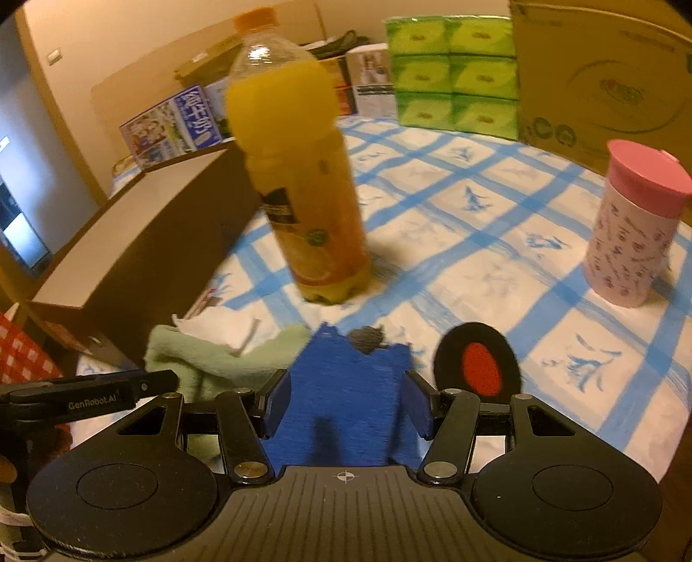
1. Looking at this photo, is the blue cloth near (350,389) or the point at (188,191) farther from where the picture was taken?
point at (188,191)
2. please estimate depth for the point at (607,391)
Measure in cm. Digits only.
18.6
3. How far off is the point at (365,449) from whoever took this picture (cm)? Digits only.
17.3
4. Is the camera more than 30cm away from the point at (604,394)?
no
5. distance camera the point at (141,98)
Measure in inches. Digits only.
45.9
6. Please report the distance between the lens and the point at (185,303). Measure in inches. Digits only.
14.2
